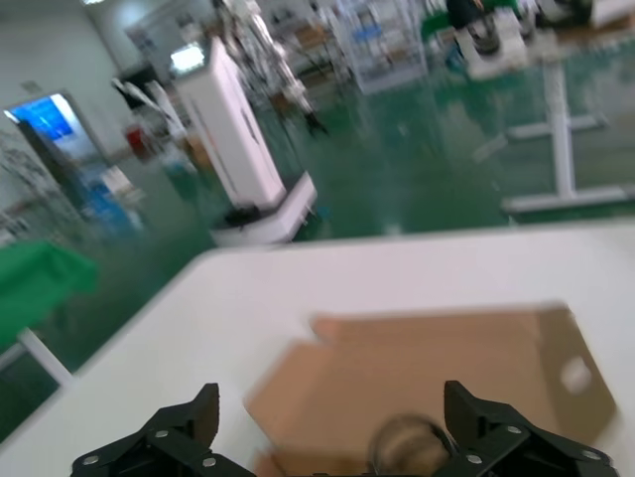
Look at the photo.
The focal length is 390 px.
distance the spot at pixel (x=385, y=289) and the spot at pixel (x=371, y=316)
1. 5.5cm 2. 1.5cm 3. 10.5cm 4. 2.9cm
1

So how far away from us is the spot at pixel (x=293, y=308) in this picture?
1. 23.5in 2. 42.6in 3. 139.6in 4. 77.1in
1

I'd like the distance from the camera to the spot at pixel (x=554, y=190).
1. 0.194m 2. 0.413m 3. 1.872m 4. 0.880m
3

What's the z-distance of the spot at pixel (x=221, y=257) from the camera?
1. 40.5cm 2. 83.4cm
2

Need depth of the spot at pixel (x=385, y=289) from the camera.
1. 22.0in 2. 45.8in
1

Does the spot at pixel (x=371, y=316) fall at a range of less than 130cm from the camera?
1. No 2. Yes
2

